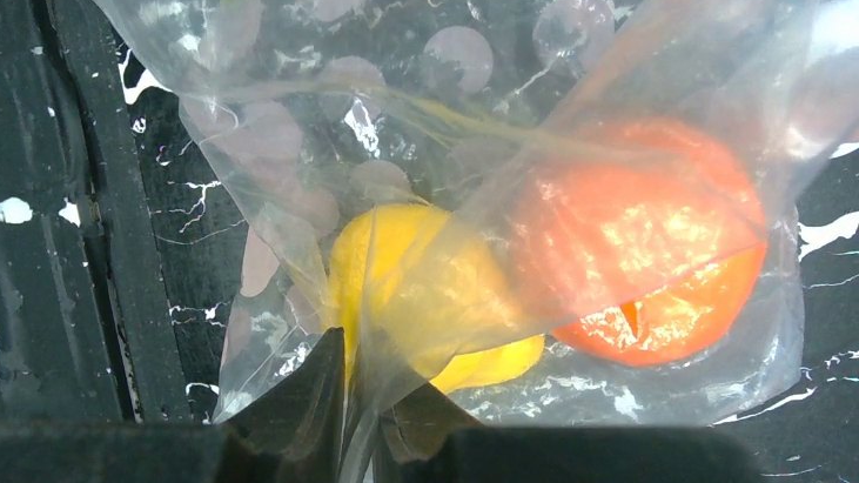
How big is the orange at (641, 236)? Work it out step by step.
Physical span ≈ 8.1 cm
Endpoints: (587, 351), (692, 128)
Span in the image = √((692 − 587)² + (351 − 128)²) = 246 px
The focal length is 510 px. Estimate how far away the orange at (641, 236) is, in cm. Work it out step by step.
Depth = focal length × physical span ÷ span in the image = 510 × 8.1 ÷ 246 = 16.8 cm
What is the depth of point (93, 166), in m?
0.24
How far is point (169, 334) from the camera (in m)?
0.24
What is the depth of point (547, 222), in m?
0.17
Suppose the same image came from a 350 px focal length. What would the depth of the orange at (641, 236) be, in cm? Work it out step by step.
Depth = focal length × physical span ÷ span in the image = 350 × 8.1 ÷ 246 = 11.5 cm
